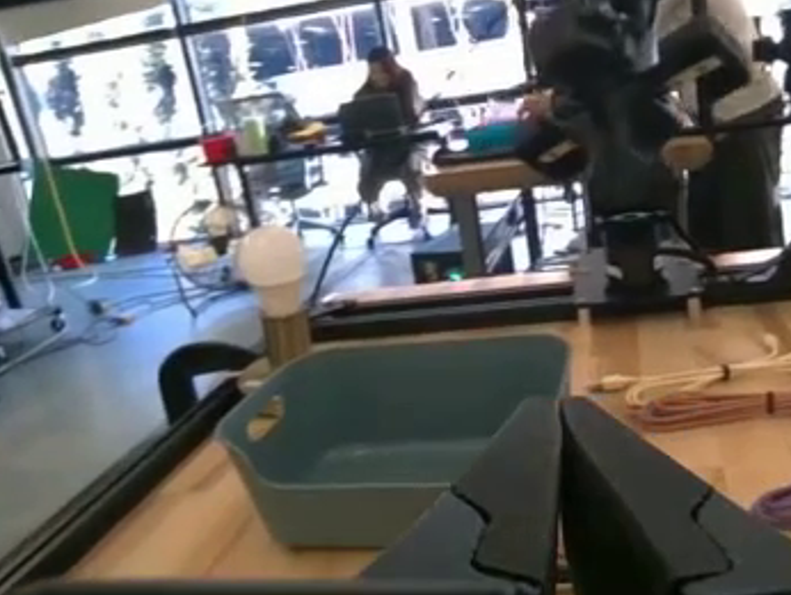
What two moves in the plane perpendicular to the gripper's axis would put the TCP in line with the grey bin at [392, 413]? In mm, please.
84 mm to the left, then 202 mm down
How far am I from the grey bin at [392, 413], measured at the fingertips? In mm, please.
roughly 443 mm
